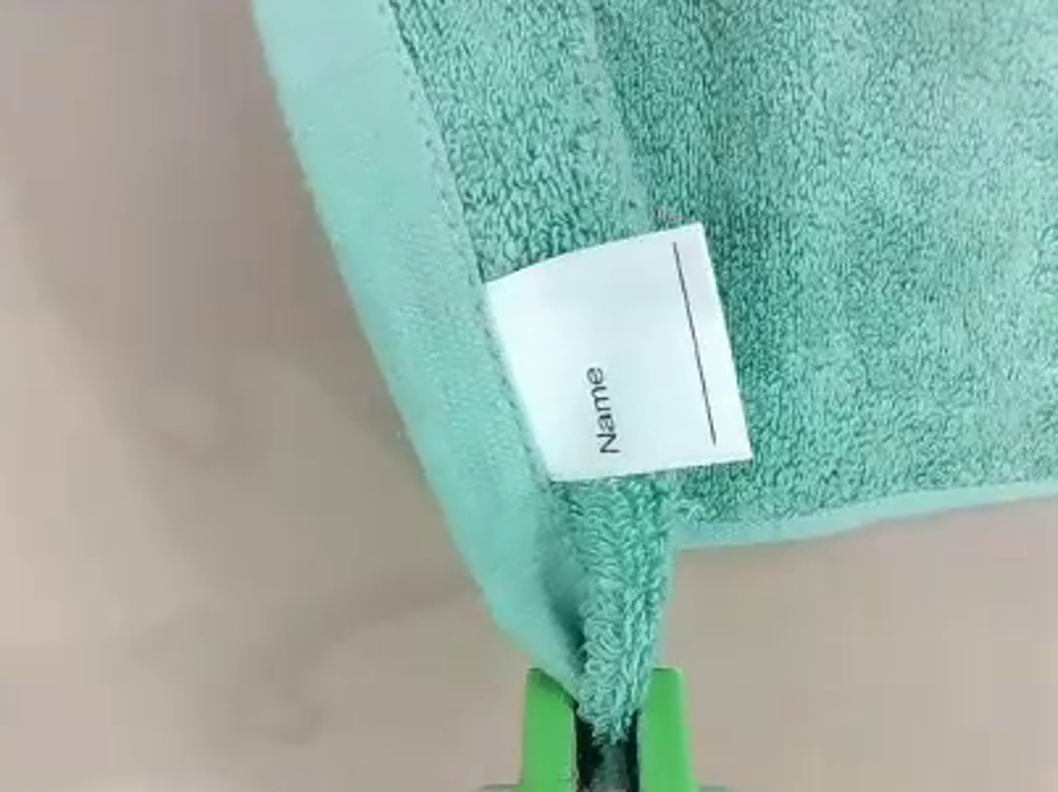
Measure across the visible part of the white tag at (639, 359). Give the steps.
Real span: about 3.0 cm
Edge pixels: (517, 389), (727, 339)
Span in the image = sqrt((727 - 517)^2 + (389 - 339)^2) = 216 px
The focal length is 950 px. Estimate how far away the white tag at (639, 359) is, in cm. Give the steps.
Depth = focal length * real span / span in the image = 950 * 3.0 / 216 = 13.2 cm
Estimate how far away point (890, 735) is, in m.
0.281
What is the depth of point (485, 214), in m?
0.133
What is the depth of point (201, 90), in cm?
18.1
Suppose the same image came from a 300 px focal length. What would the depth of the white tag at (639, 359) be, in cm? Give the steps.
Depth = focal length * real span / span in the image = 300 * 3.0 / 216 = 4.2 cm
